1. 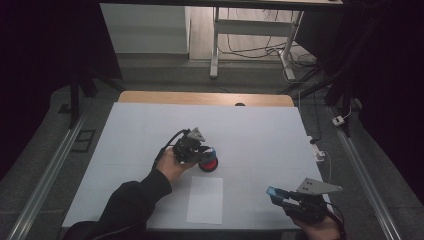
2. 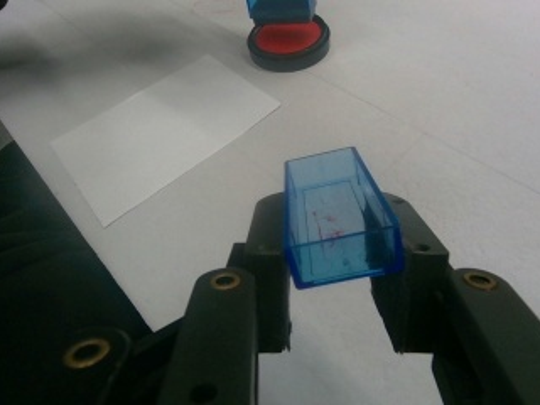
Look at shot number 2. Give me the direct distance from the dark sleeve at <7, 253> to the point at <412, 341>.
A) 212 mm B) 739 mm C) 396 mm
A) 212 mm
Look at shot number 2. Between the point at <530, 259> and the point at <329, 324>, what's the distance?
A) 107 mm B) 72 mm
A) 107 mm
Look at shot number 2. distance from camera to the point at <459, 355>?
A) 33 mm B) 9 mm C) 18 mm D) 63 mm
D) 63 mm
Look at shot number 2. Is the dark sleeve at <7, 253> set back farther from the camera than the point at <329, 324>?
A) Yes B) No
A) Yes
